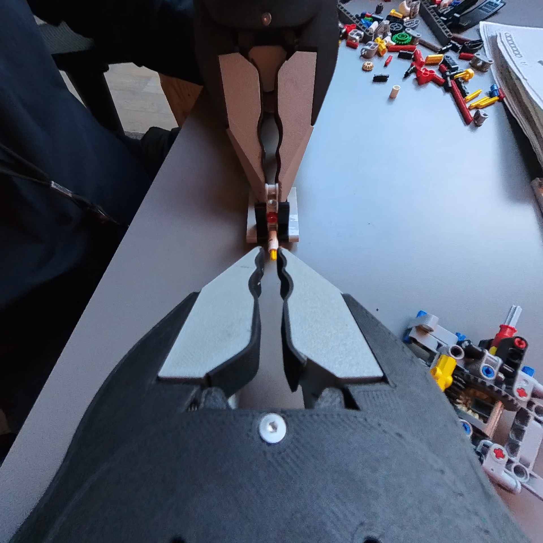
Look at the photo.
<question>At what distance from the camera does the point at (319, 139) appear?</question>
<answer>22.7 cm</answer>
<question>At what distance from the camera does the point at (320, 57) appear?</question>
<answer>14.7 cm</answer>
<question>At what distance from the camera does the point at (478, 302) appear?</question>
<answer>16.0 cm</answer>
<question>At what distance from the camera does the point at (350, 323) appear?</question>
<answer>8.2 cm</answer>
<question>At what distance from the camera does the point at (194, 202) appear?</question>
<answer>20.2 cm</answer>
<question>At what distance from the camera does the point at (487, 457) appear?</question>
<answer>10.7 cm</answer>
